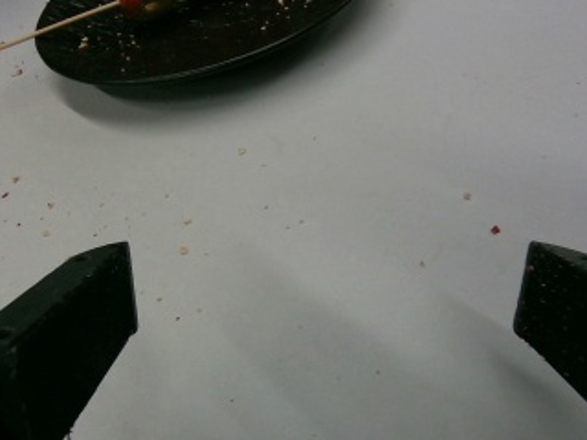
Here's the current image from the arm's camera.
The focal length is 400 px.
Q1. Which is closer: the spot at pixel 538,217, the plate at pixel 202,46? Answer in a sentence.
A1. Of the spot at pixel 538,217 and the plate at pixel 202,46, nearest the camera position is the spot at pixel 538,217.

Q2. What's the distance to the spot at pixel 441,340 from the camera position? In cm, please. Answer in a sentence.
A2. From the lens, the spot at pixel 441,340 is about 11.3cm away.

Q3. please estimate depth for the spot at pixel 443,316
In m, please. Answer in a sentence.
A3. The spot at pixel 443,316 is at a depth of 0.117m.

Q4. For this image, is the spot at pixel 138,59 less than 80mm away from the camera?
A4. no

